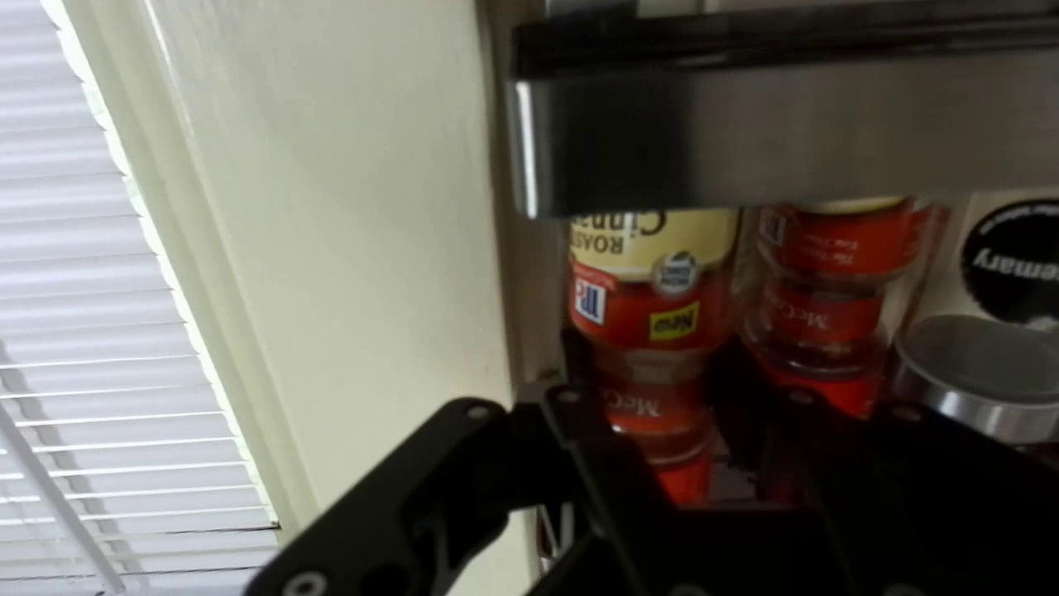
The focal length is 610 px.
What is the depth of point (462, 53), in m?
0.157
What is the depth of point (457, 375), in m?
0.215
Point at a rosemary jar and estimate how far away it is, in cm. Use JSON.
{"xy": [984, 357], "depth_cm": 16.5}
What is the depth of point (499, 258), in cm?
19.0
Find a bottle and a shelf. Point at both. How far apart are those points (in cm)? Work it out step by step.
Bottle: pixel (645, 314), depth ≈ 14.5 cm
Shelf: pixel (786, 133), depth ≈ 10.7 cm
Difference across the image ≈ 3.7 cm
Depth difference = 14.5 − 10.7 = 3.8 cm
Straight-line distance = √(difference across the image² + depth difference²) = √(3.7² + 3.8²) = 5.3 cm
